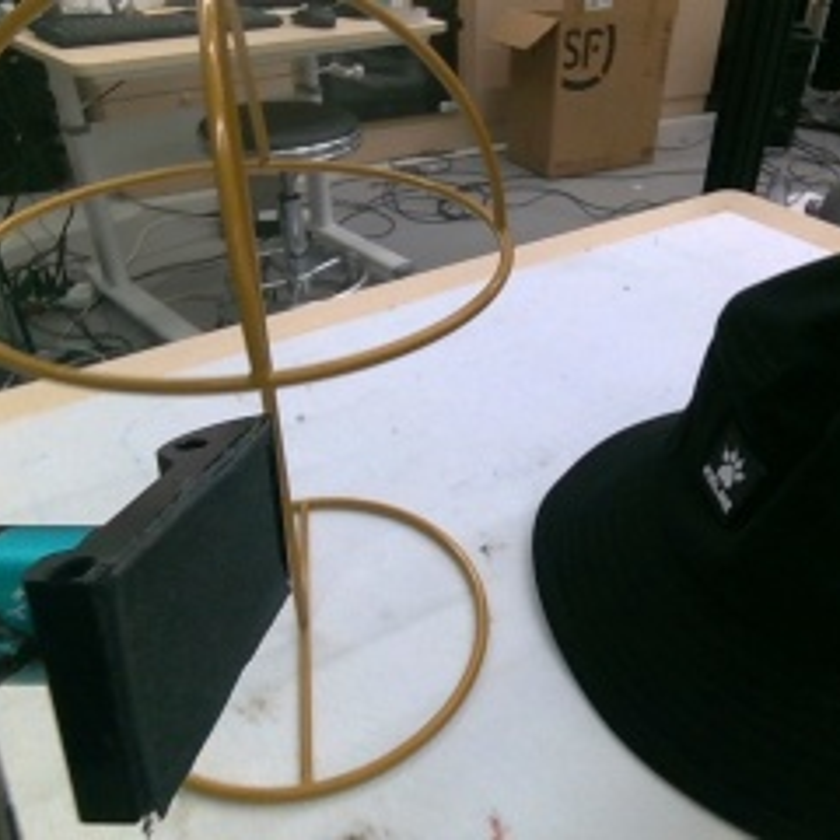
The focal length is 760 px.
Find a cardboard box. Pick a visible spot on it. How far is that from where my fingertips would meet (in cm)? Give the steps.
Where the fingertips would meet: pixel (583, 462), depth ≈ 11.2 cm
Cardboard box: pixel (589, 61), depth ≈ 259.3 cm
Ahead = object depth − fingertip depth = 259.3 − 11.2 = 248.1 cm
Right of the fingertips ≈ 26.0 cm
Down from the fingertips ≈ -122.9 cm
Distance = √(ahead² + right² + down²) = √(248.1² + 26.0² + (-122.9)²) = 278.1 cm
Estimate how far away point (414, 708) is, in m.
0.299
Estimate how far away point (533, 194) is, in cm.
265.8
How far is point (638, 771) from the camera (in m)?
0.282
